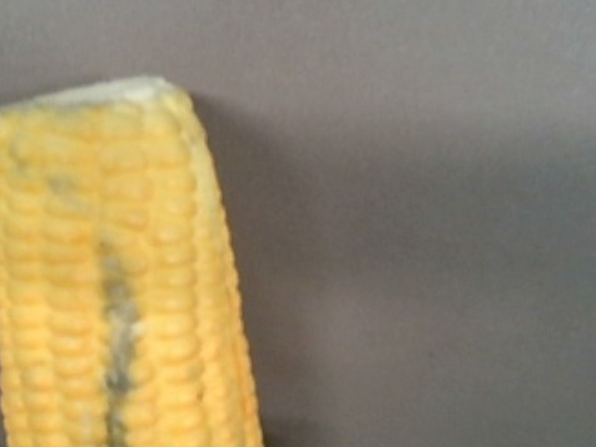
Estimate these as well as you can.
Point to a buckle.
Not in this picture.
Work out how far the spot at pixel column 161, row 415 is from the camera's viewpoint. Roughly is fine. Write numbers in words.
One hundred ten millimetres.
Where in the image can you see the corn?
column 119, row 360
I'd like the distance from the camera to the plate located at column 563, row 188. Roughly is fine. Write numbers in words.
No plate in view.
